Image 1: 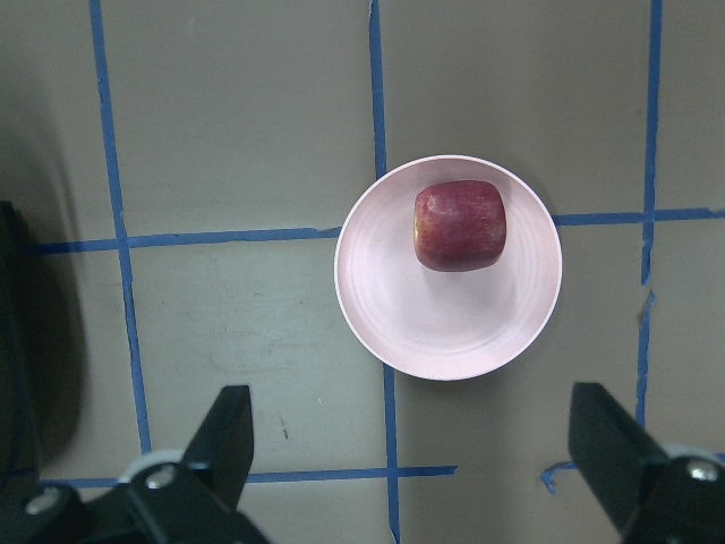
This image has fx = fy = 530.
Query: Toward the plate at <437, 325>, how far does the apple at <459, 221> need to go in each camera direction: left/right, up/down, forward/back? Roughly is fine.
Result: 6 millimetres left / 87 millimetres down / 92 millimetres forward
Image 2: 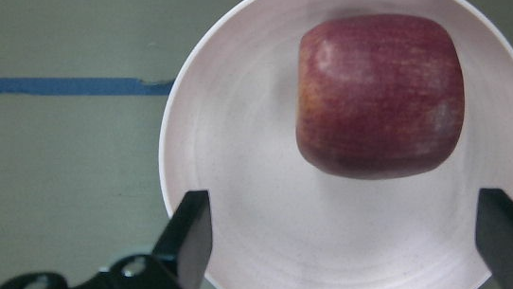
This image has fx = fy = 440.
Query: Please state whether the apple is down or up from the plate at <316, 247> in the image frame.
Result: up
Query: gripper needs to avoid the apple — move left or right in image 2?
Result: left
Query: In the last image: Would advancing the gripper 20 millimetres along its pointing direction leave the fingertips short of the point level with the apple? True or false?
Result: false
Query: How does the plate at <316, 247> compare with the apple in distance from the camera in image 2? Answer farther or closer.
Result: farther
